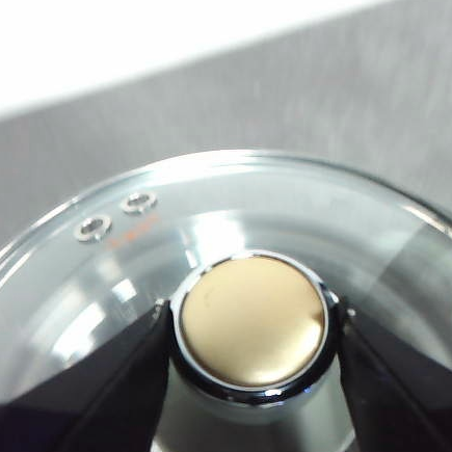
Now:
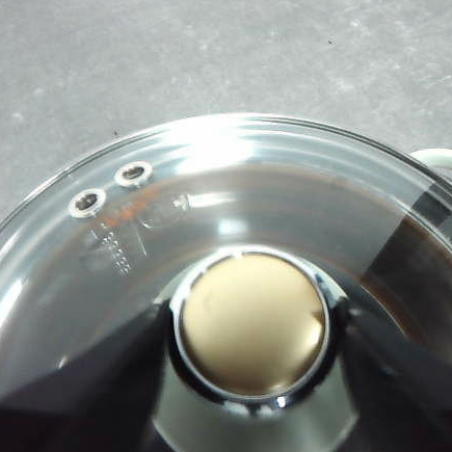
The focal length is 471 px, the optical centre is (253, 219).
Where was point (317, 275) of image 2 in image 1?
moved
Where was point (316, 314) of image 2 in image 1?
moved
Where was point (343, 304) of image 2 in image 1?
on the gripper
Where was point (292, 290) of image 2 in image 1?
moved
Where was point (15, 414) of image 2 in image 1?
on the gripper
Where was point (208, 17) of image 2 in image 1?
[208, 139]
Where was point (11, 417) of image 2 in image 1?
on the gripper
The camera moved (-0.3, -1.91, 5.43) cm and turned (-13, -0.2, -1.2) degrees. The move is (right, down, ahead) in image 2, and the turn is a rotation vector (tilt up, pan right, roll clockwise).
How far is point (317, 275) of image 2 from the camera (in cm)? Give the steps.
In image 1: it moved, so can't triangulate
Estimated depth ≈ 12.3 cm
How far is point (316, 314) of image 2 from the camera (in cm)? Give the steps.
In image 1: it moved, so can't triangulate
Estimated depth ≈ 11.7 cm
